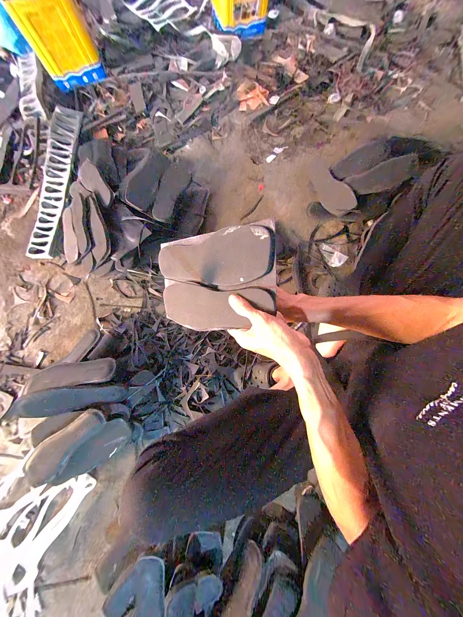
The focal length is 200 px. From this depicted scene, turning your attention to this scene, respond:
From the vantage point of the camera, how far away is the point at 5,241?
2.665 ft

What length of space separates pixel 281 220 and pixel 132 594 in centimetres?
118.1

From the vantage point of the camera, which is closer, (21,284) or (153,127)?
(21,284)

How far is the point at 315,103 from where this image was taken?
3.158 feet

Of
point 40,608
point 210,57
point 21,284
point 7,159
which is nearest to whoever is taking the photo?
point 40,608

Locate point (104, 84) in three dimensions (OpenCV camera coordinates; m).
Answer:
(-0.598, -1.051, 0.946)

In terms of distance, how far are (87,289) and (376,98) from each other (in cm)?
159.7

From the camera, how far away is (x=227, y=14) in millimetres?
980

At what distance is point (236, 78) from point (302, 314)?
119.5 cm

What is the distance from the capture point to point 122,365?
0.608 m

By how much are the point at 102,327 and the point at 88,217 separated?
42.1cm

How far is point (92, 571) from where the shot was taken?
558 millimetres

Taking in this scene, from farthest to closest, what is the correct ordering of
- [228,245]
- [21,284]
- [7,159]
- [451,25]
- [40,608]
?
[451,25]
[7,159]
[21,284]
[40,608]
[228,245]

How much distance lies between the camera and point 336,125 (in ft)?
3.157

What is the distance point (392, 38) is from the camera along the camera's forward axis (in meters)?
1.034

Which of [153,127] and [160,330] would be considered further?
[153,127]

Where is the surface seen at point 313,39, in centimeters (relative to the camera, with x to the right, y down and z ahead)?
(40.6, -134.2, 100.3)

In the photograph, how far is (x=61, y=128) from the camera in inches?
33.18

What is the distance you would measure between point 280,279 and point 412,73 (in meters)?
1.319

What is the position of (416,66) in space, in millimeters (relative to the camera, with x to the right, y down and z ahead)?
(940, -1229, 1024)

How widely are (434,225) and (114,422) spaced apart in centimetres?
114.4

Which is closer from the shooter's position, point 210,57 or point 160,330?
point 160,330

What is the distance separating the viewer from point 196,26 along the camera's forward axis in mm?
990
